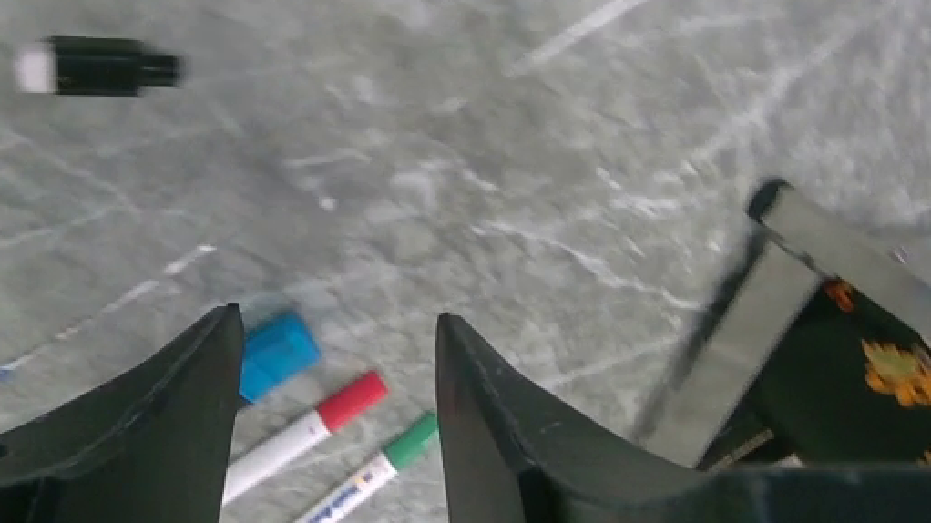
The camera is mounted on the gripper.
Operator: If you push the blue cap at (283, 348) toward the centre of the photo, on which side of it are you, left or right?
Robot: Left
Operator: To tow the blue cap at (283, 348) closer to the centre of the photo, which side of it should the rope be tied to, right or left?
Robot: Right
